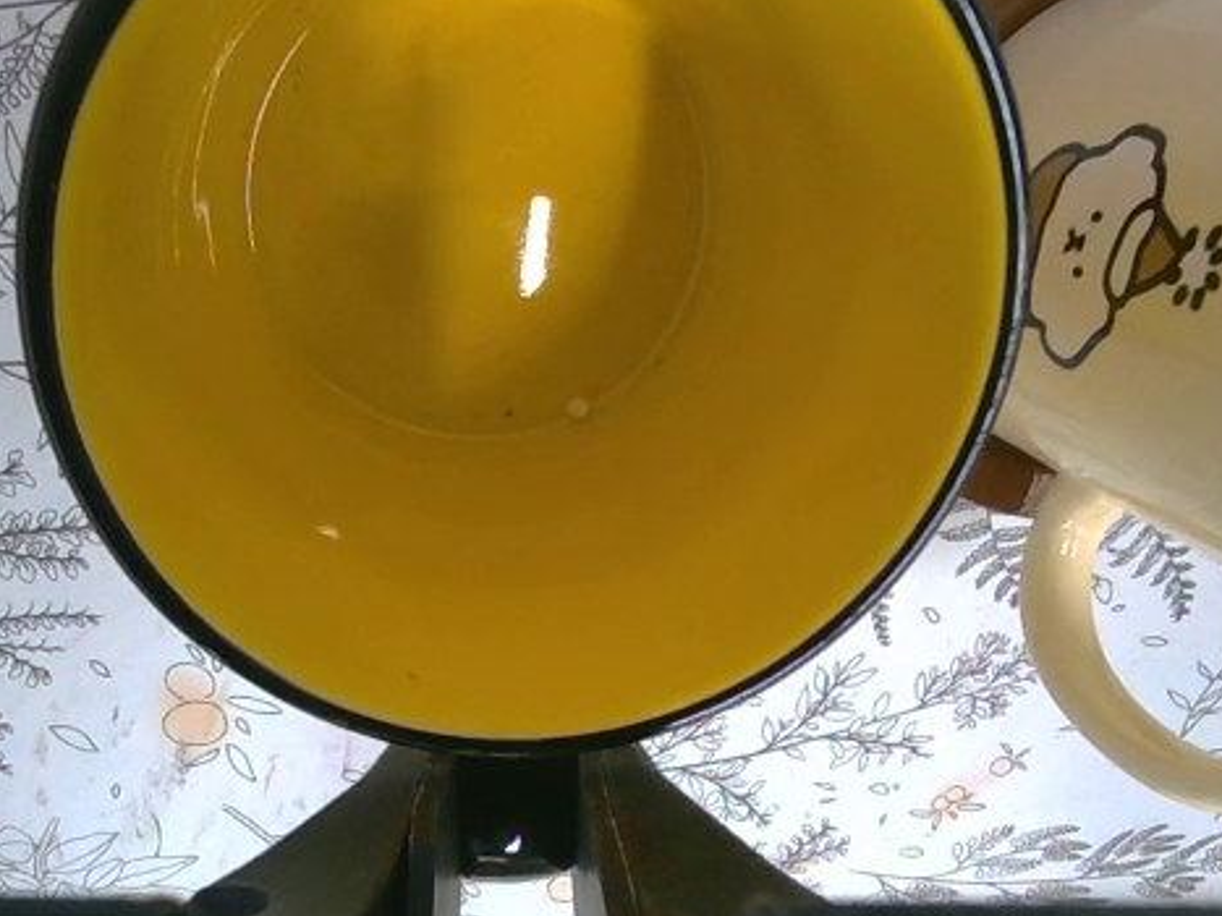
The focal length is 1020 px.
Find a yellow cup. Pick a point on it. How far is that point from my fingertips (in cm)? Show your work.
Where the fingertips would meet: at (517, 704), depth ≈ 14.9 cm
Yellow cup: at (522, 312), depth ≈ 16.0 cm
Forward = object depth - fingertip depth = 16.0 - 14.9 = 1.1 cm
Right of the fingertips ≈ 0.0 cm
Down from the fingertips ≈ -6.0 cm
Straight-line distance = sqrt(forward^2 + right^2 + down^2) = sqrt(1.1^2 + 0.0^2 + (-6.0)^2) = 6.1 cm
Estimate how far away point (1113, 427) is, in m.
0.132
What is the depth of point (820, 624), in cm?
10.4
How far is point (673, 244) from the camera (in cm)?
15.4
